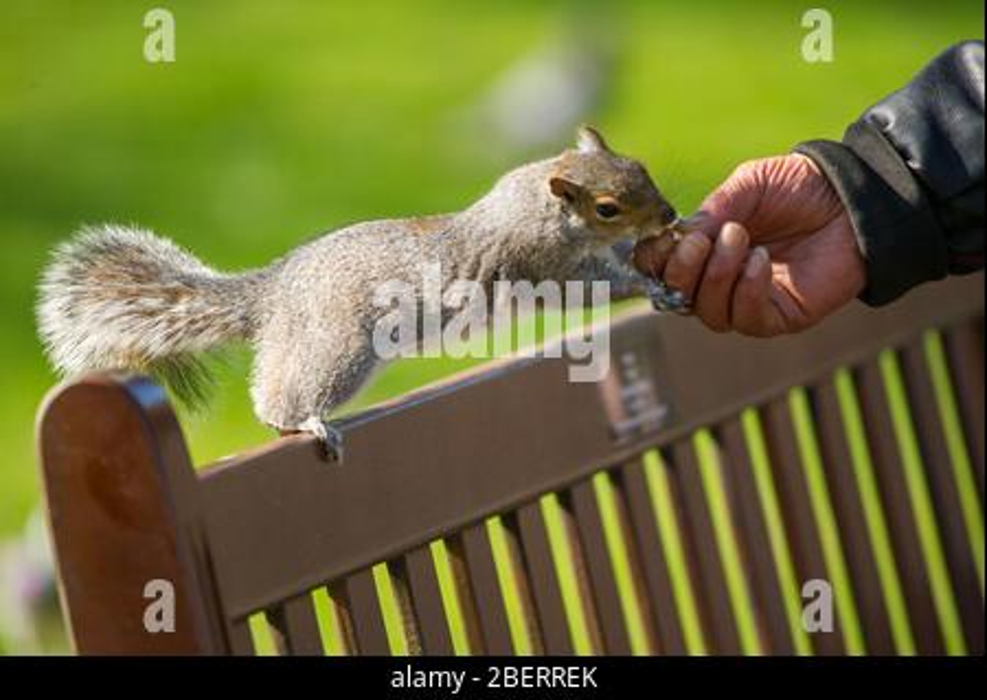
How far from the camera would you say the squirrel at pixel (336, 286) is, in m?
1.59
Along the viewing direction, how far away is point (391, 431), in m?
1.41
Guess how far point (481, 420) is from the lens. I need it in m.
1.48
What's the z-distance of point (597, 271) from the camera, in m?
1.73
how far is it the squirrel at pixel (336, 286) to point (722, 306)
I need it in m.
0.23
